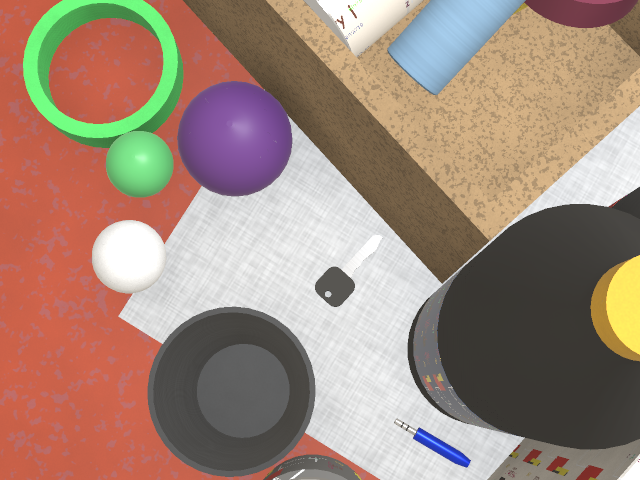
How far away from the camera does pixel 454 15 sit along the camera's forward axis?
1.445 ft

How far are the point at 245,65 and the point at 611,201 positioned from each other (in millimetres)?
239

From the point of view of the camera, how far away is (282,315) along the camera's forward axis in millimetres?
579

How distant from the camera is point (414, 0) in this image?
563 mm

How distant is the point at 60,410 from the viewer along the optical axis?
573mm

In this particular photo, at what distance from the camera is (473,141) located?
59.2 centimetres

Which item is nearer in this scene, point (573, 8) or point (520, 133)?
point (573, 8)

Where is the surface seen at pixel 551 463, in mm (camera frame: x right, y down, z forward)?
(113, 109, 470)

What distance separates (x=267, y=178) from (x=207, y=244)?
0.215 ft

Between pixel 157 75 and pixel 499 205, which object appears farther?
pixel 157 75

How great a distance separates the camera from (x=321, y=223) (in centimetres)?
58.8

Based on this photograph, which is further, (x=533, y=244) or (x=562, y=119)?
(x=562, y=119)

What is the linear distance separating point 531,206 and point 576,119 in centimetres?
6.1

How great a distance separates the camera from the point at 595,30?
602 millimetres

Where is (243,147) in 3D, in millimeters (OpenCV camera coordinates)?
(-42, -51, 530)

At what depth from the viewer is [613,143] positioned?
594mm
